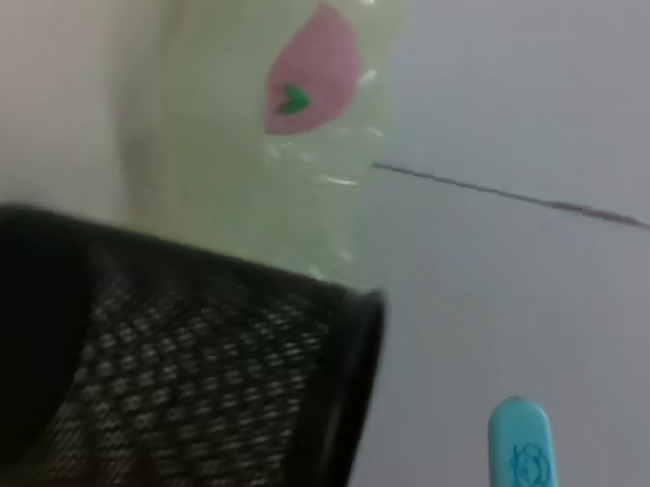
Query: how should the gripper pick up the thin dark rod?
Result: pinch it gently near its middle
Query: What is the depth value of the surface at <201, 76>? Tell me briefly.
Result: Relative to the camera, the surface at <201, 76> sits at a depth of 27.7 centimeters.
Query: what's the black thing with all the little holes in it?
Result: it's a mesh container, like a pen holder.
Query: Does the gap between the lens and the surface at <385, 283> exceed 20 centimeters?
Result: yes
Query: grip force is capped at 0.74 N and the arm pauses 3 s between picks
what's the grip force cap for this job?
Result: 0.74 N
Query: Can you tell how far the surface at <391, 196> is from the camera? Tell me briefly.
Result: The surface at <391, 196> has a depth from the camera of 48.7 centimeters.
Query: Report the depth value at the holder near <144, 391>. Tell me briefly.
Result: The distance from the camera to the holder near <144, 391> is 18.9 centimeters.
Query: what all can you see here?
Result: black mesh container, clear plastic packet, thin metal rod, light blue rounded-tip object
